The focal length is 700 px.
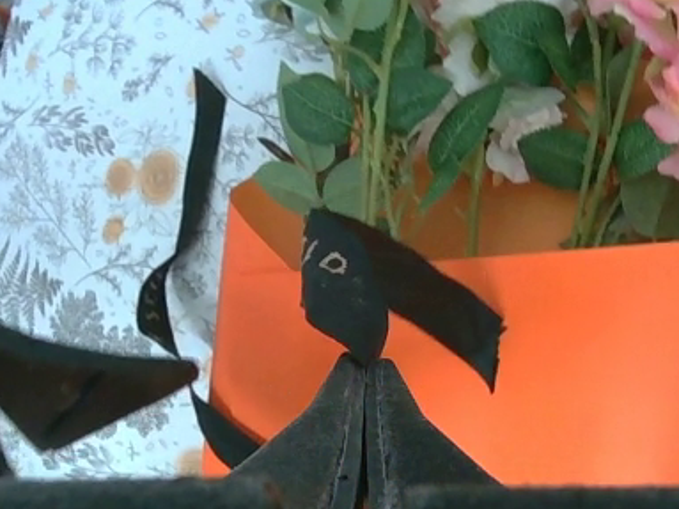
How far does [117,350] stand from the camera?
498 mm

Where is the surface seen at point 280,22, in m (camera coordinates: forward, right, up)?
(0.442, -0.036, 0.144)

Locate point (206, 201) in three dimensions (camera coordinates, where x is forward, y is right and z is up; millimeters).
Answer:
(471, -88, 35)

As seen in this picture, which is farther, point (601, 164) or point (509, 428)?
point (601, 164)

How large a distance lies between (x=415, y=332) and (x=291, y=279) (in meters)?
0.076

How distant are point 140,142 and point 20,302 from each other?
0.170 meters

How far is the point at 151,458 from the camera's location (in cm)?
46.7

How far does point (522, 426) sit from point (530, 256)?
6.9 centimetres

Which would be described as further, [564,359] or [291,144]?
[291,144]

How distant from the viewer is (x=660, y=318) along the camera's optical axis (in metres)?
0.241

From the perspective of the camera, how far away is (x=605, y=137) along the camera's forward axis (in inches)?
12.56

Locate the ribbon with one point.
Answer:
[399, 305]

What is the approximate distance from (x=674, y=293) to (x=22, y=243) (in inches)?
19.74

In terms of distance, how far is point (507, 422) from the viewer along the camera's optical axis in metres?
0.280

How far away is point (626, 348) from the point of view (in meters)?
0.249

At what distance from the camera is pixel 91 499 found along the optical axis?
0.035m

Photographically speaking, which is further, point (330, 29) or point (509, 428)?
point (330, 29)

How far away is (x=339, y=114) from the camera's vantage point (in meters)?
0.338
